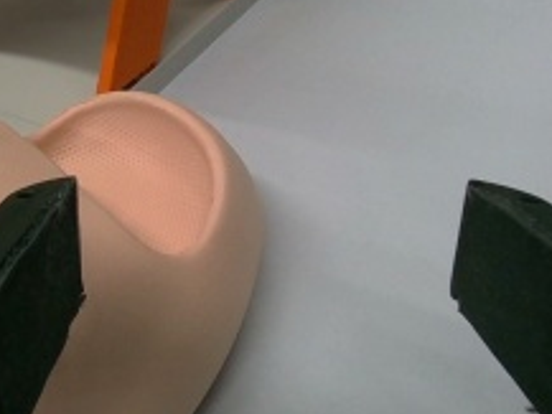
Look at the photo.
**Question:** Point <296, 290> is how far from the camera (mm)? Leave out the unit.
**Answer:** 173

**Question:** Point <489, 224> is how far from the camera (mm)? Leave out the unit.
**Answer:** 93

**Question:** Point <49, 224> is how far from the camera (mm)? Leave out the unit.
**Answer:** 78

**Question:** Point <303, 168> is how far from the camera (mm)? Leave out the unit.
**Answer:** 211

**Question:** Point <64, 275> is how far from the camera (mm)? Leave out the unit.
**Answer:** 85

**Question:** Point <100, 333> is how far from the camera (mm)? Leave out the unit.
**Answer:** 115

